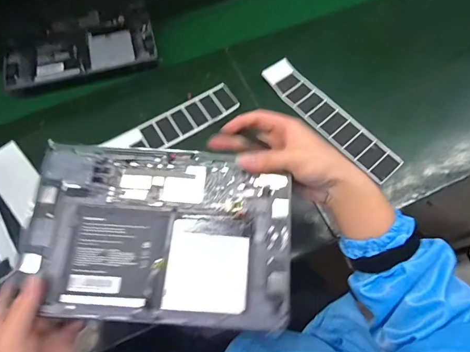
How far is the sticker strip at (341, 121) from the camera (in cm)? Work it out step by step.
Endpoints: (269, 67), (393, 174)
Physical size ≈ 27.3 cm
Apparent size = √((393 − 269)² + (174 − 67)²) = 164 px
Focal length ≈ 350 px
Depth = focal length × physical size / apparent size = 350 × 27.3 / 164 = 58.3 cm
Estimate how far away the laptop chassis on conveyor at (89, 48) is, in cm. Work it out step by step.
Endpoints: (2, 66), (153, 33)
Physical size ≈ 28.0 cm
Apparent size = √((153 − 2)² + (66 − 33)²) = 155 px
Depth = focal length × physical size / apparent size = 350 × 28.0 / 155 = 63.2 cm
